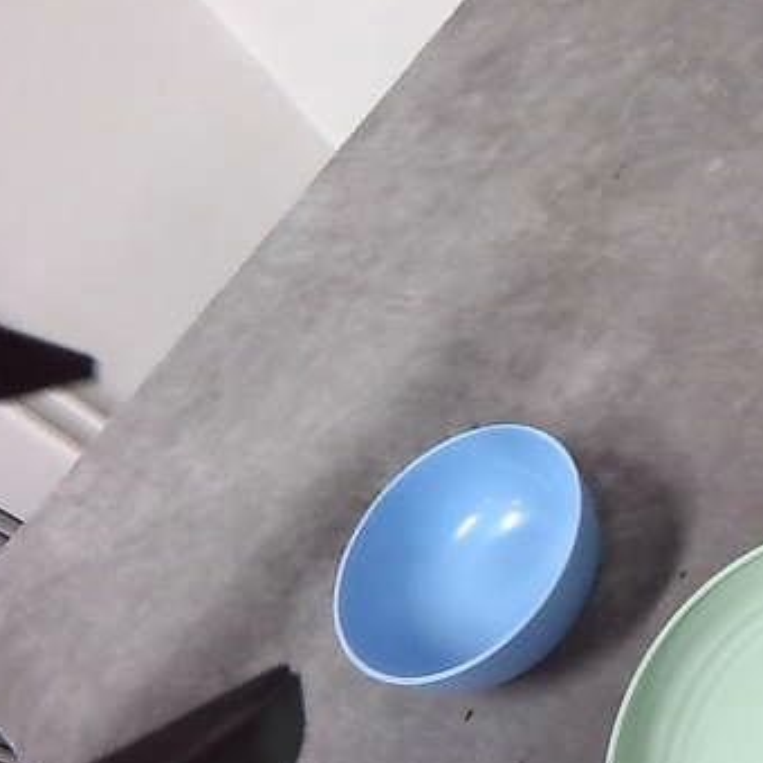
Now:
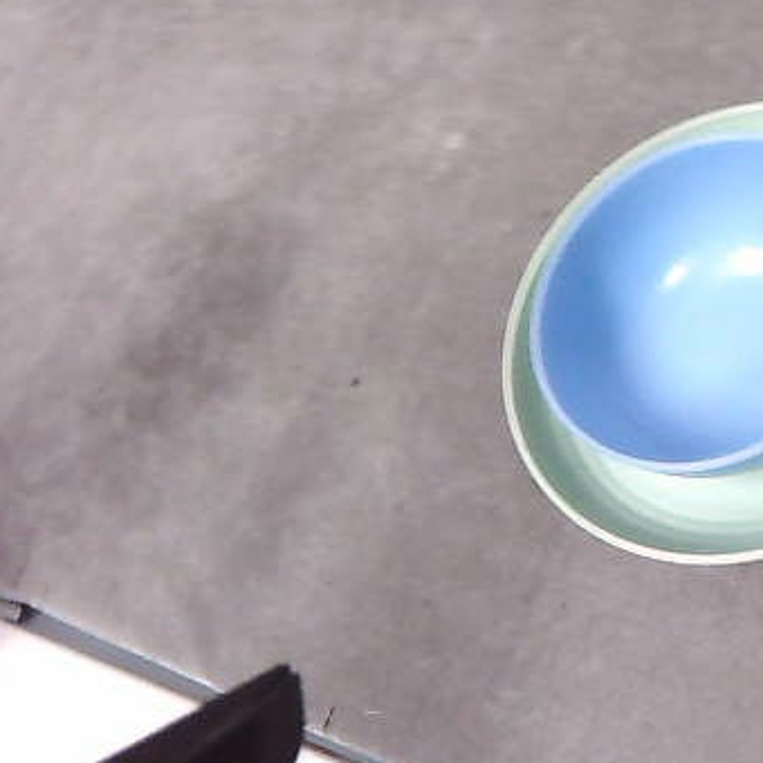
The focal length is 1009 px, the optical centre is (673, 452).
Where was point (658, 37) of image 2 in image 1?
out of view
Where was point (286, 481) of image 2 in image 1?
out of view
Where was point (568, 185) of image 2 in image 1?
[708, 548]
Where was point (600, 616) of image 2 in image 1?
out of view
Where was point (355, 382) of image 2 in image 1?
[465, 716]
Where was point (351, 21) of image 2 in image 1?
[538, 339]
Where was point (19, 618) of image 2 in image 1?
out of view
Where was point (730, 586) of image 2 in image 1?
out of view
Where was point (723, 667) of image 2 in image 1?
out of view
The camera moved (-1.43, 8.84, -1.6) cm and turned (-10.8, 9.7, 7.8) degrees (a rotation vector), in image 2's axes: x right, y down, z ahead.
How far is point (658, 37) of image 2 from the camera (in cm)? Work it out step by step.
Match in image 1: out of view, so can't triangulate
Estimated depth ≈ 50.4 cm
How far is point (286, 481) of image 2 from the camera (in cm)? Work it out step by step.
Match in image 1: out of view, so can't triangulate
Estimated depth ≈ 48.8 cm
